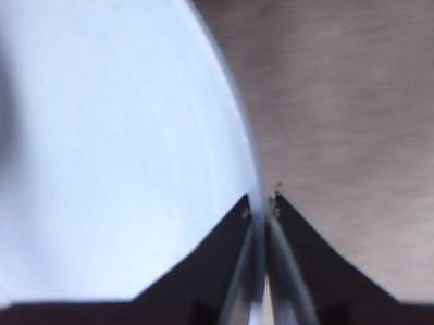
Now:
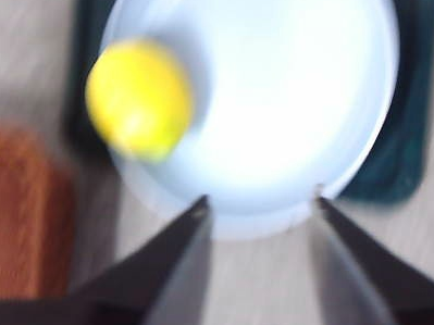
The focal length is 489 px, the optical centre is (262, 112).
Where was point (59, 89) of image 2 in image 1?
out of view
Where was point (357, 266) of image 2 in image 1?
on the gripper
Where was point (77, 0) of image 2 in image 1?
out of view
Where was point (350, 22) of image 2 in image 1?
out of view
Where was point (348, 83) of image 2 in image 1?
out of view
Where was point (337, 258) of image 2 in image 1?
on the gripper
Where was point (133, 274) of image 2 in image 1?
on the gripper
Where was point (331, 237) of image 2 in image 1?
on the gripper
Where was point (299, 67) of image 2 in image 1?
out of view
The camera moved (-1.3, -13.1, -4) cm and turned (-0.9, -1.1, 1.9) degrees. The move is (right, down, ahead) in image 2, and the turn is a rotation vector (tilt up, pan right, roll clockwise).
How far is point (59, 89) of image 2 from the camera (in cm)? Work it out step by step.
In image 1: out of view, so can't triangulate
Depth ~ 38.5 cm
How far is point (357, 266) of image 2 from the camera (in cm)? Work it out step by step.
In image 1: it moves with the camera, so can't triangulate
Depth ~ 9.3 cm
